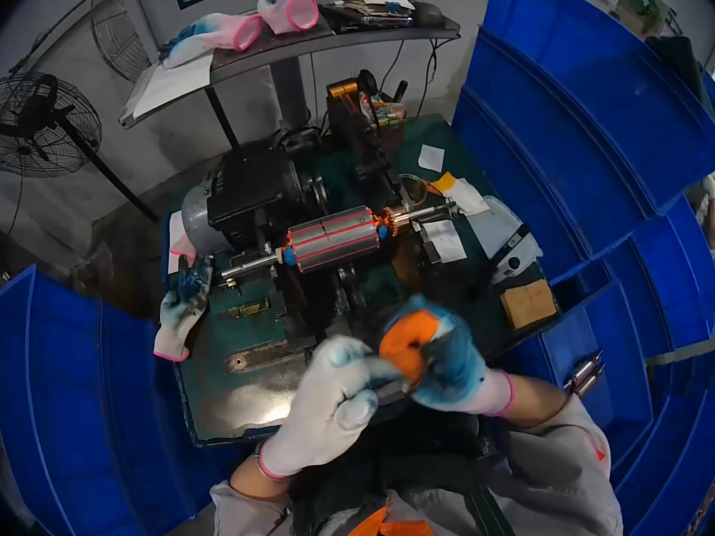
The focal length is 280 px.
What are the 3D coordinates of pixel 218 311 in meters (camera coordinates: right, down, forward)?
(-0.223, 0.070, 0.410)

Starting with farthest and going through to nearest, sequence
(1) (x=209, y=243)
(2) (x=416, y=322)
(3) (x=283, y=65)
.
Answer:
(3) (x=283, y=65) → (1) (x=209, y=243) → (2) (x=416, y=322)

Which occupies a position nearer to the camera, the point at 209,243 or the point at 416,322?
the point at 416,322

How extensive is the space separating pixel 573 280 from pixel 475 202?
74.4 centimetres

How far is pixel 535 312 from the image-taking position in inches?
16.15

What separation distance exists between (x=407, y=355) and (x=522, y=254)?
38.2cm

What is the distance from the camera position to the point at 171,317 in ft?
1.26

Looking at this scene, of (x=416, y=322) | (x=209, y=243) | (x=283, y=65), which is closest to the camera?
(x=416, y=322)

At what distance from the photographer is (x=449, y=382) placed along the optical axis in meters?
0.18

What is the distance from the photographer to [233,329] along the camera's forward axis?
1.330 ft

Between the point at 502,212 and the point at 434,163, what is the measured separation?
175 mm

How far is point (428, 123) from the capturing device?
60.0 cm

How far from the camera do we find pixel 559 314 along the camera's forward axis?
41.5 cm

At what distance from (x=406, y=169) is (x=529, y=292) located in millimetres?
333

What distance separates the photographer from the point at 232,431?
1.229ft

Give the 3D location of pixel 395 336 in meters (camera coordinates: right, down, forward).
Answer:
(0.025, 0.047, 0.185)

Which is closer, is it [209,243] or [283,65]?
[209,243]

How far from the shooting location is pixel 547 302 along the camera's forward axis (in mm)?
412

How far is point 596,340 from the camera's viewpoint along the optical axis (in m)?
0.59

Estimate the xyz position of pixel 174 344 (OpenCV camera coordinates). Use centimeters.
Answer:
(-30.6, 12.9, 38.4)

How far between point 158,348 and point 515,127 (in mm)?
748

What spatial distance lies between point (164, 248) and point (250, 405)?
1.164 ft
